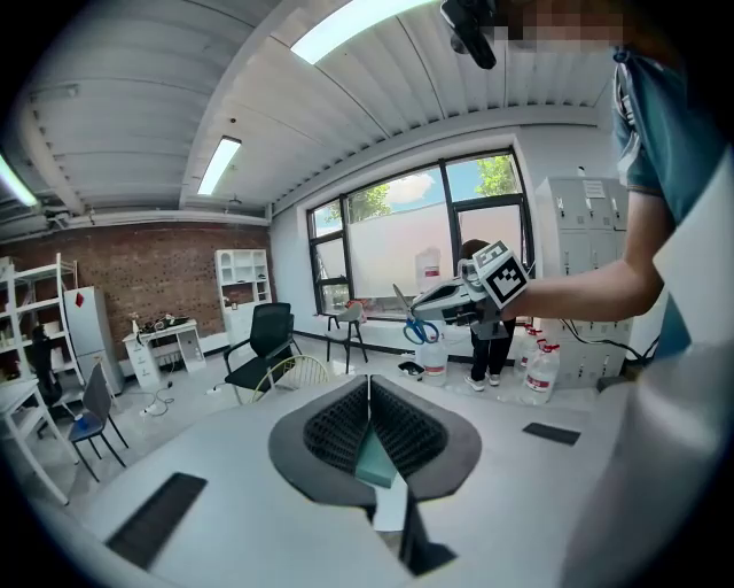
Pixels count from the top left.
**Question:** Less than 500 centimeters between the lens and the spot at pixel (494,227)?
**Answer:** Yes.

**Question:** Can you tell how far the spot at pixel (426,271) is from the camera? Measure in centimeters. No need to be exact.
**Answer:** Approximately 199 centimeters.

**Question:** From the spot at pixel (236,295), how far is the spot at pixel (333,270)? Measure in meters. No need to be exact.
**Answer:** Approximately 2.33 meters.

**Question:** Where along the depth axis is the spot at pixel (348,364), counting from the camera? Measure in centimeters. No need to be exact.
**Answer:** Approximately 235 centimeters.

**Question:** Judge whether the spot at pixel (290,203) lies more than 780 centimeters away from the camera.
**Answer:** No.

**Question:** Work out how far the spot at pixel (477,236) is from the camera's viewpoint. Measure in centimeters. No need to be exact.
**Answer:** Approximately 219 centimeters.

